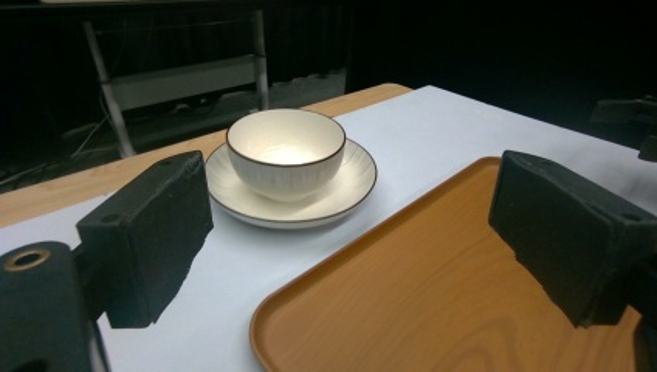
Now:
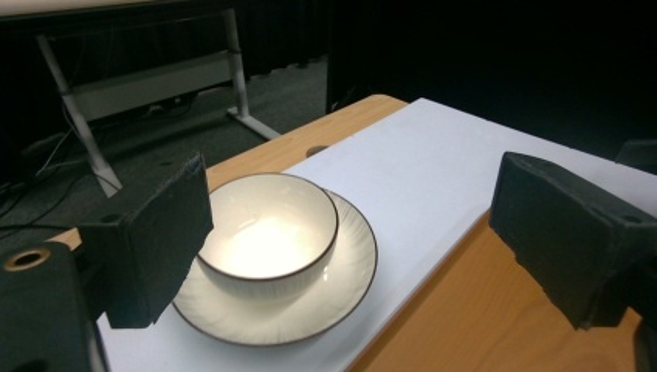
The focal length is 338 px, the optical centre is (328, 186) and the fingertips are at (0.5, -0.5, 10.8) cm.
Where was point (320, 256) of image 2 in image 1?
[326, 157]
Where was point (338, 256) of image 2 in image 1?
[345, 177]
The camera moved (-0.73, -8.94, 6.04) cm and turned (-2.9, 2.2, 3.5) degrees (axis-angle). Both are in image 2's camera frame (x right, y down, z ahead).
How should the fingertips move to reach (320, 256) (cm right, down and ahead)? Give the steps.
In image 1: (326, 157)
Lens distortion: small
With the camera's turn undone = (326, 157) rotated by (2.9, -2.2, -3.5) degrees = (311, 140)
Disparity in y = 140 - 256 = -116 px
Pixels from centre = 140 - 186 = -46 px
Depth = (focal length * move down - pixels from centre * move ahead) / disparity = (338 * (-8.94) - (-46) * 6.04) / (-116) = (-3021.72 - (-277.84)) / (-116) = -2743.88 / (-116) = 23.7 cm
Right of the camera = (x - centre x) * depth / focal length = (320 - 328) * 23.7 / 338 = -0.6 cm
Down from the camera = (y - centre y) * depth / focal length = (256 - 186) * 23.7 / 338 = 4.9 cm
From the fingertips = (right, down, depth) - fingertips = (-0.6, 4.9, 23.7) - (0.5, -0.5, 10.8) = (-1.1, 5.4, 12.9) cm
Between the fingers? no
